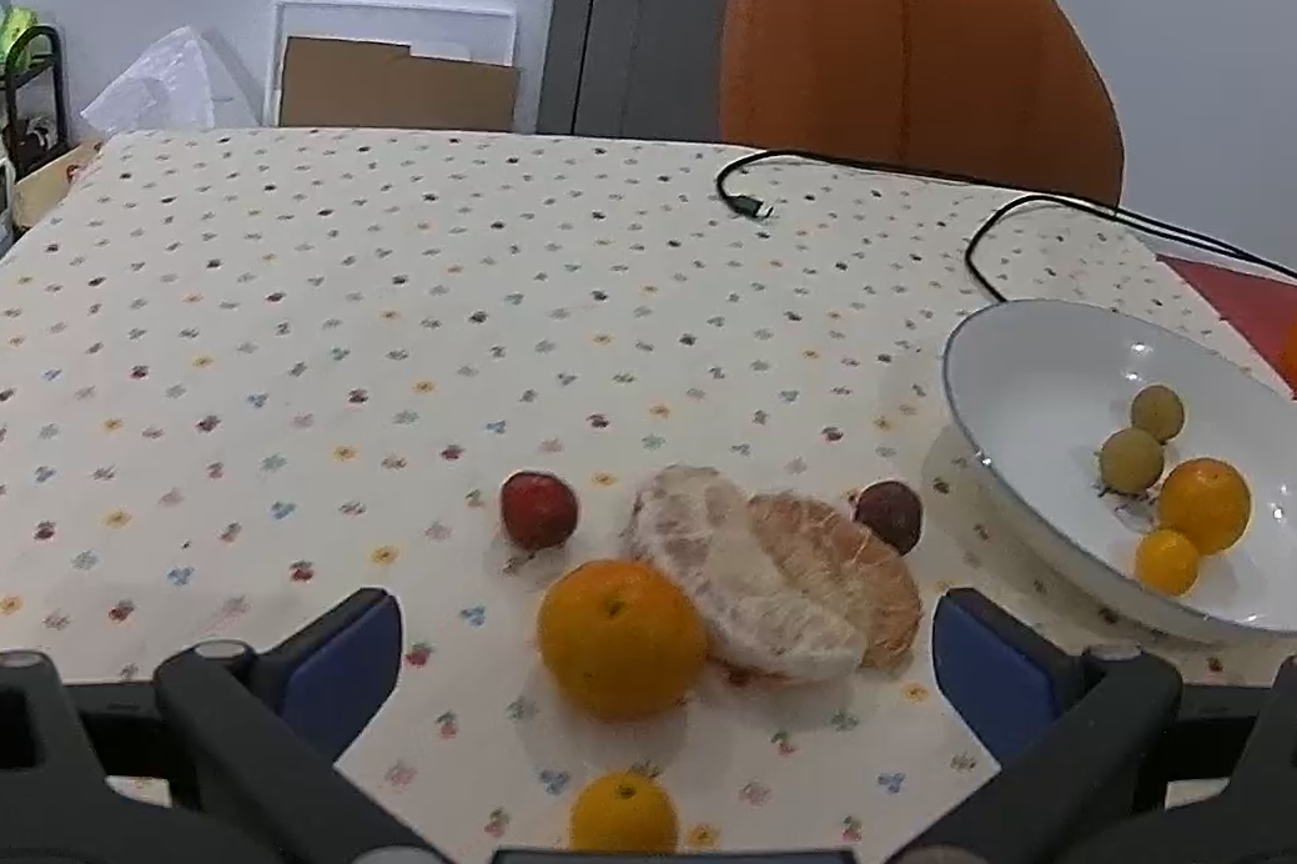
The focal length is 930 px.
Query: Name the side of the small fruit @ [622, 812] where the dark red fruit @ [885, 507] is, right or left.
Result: right
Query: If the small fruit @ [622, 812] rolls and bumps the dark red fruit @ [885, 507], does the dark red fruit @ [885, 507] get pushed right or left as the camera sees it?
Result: right
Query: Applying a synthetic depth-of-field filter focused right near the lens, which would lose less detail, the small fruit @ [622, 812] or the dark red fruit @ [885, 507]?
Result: the small fruit
